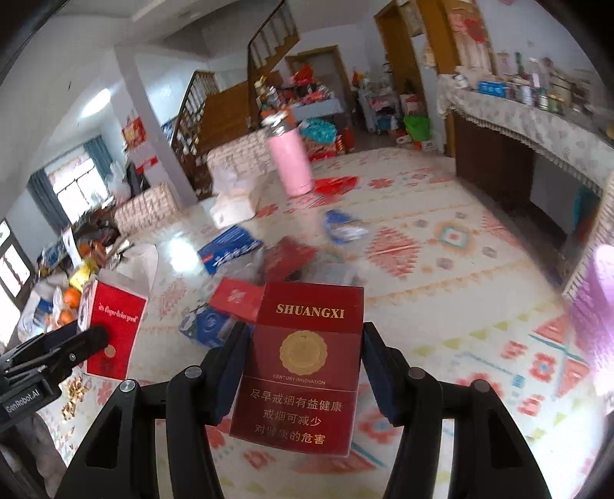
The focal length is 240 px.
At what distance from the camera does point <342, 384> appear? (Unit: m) 0.095 meters from the camera.
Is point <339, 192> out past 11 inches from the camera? Yes.
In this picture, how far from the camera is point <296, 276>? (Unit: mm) Approximately 256 millimeters.
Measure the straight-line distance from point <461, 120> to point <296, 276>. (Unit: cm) 158.6 centimeters
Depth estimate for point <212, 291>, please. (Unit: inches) 13.7 inches from the camera.
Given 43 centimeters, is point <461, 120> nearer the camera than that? No.
